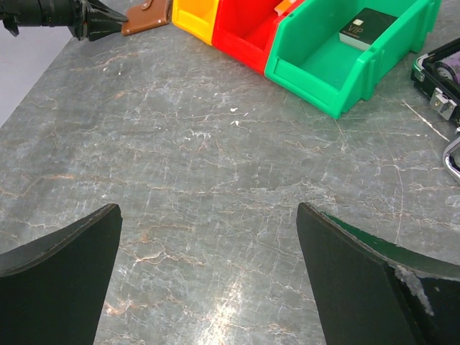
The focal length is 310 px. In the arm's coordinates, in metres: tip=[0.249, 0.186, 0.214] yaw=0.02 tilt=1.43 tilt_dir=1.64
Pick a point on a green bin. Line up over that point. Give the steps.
Green bin: at (332, 73)
Going straight down, the gripper lands at: (281, 286)
Error right in the picture: about 0.099 m
Error up in the picture: about 0.258 m
Picture right, in the arm's axes = (cos(yaw), sin(yaw)) = (cos(0.02), sin(0.02)) = (1.000, 0.020)
Picture up, in the arm's axes = (-sin(yaw), cos(yaw)) = (-0.020, 1.000)
Move = error right * picture right + error up * picture up = 0.099 * (1.000, 0.020) + 0.258 * (-0.020, 1.000) = (0.094, 0.260) m
Target = tip + move = (0.249, 0.186) + (0.094, 0.260) = (0.343, 0.446) m
Distance to move = sqrt(0.094^2 + 0.260^2) = 0.276 m
Lined up before the move (within 0.02 m)? 0.276 >= 0.02, so no
